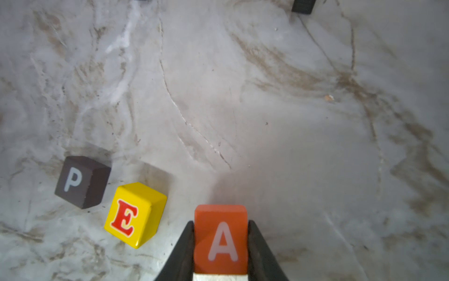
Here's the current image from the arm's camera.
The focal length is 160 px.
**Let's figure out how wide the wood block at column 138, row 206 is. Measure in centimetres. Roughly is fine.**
3cm

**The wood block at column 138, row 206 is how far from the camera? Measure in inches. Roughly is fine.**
4in

